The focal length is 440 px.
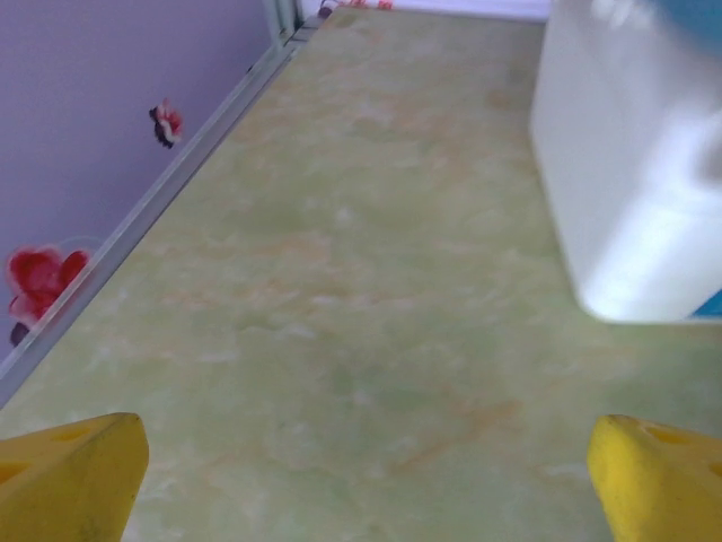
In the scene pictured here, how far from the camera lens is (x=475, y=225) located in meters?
0.30

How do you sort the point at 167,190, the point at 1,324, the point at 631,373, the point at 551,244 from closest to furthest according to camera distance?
the point at 631,373
the point at 551,244
the point at 1,324
the point at 167,190

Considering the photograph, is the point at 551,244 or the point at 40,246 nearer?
the point at 551,244

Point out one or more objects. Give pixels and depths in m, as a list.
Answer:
- storage box (632,168): 0.178 m

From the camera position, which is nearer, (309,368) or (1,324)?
(309,368)

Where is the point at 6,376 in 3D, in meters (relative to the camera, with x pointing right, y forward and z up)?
(-0.229, 0.283, -0.068)

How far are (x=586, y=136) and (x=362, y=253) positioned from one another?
5.70 inches

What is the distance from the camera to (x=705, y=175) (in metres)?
0.14

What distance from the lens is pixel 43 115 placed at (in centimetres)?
30.7

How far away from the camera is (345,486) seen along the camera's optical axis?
8.25 inches

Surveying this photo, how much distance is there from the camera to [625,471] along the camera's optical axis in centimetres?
8.2

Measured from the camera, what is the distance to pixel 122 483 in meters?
0.09

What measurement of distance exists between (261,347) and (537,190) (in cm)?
21.7

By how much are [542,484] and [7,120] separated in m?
0.38

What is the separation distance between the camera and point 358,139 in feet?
1.20

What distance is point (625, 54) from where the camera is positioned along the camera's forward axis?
166mm

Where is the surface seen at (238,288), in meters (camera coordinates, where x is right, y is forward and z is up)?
(-0.078, 0.284, -0.011)

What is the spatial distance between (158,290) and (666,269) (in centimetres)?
28.0
